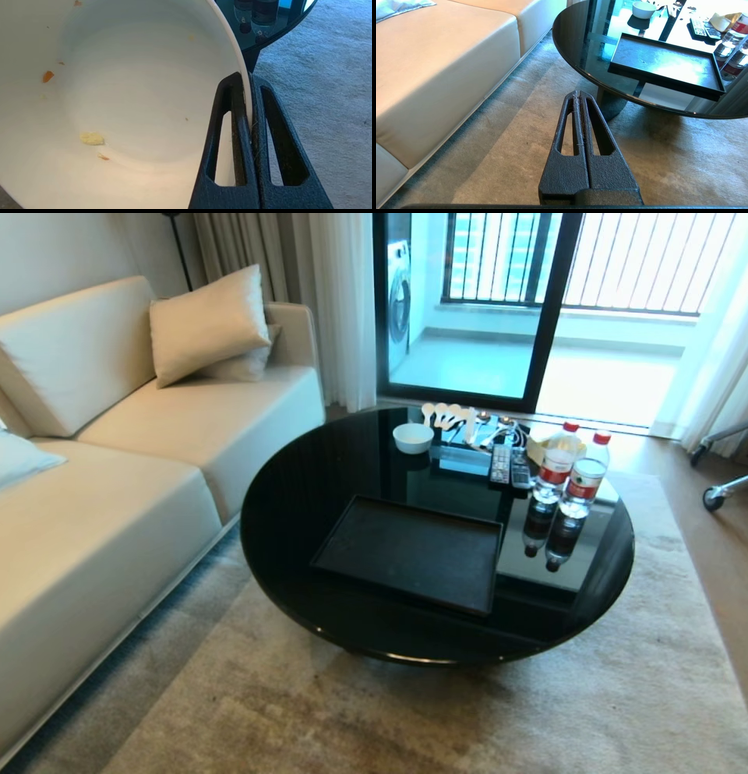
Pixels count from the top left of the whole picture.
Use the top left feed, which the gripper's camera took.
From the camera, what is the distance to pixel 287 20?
0.616 m

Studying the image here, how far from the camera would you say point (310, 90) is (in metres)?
1.065

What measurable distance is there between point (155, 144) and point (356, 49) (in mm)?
1210

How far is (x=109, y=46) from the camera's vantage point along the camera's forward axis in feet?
0.553

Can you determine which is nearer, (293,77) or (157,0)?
(157,0)

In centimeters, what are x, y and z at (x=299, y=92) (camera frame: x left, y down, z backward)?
(-37.5, -3.8, -106.2)

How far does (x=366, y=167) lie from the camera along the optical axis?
86.9cm

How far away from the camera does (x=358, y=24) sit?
125.8 cm

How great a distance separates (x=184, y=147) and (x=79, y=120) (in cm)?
5.8

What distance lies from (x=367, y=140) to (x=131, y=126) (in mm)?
938

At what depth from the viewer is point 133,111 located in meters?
0.178

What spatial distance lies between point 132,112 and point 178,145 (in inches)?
1.16

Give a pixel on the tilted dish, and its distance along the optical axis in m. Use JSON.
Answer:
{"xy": [95, 80], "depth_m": 0.177}

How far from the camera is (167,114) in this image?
0.173 m

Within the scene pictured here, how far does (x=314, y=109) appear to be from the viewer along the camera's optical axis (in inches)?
39.91

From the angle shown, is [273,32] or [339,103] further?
[339,103]

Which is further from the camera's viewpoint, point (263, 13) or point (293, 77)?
point (293, 77)

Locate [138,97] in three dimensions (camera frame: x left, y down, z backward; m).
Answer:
(0.025, -0.004, -0.175)
